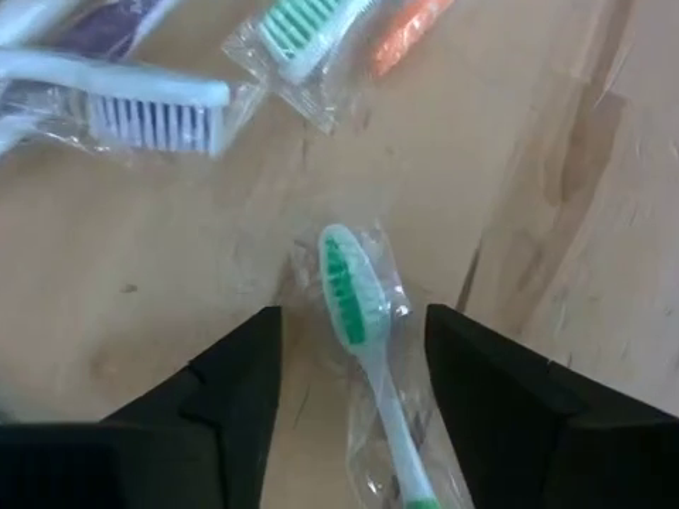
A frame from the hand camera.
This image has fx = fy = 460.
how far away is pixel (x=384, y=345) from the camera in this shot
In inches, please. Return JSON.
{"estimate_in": 4.4}

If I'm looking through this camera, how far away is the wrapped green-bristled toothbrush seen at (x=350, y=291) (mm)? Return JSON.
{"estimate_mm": 107}

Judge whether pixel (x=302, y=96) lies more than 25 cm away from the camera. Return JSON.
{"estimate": false}

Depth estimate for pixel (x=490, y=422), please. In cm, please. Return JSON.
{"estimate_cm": 7.7}

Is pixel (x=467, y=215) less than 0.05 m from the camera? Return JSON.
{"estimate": false}

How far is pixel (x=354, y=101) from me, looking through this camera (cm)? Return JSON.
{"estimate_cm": 11.5}

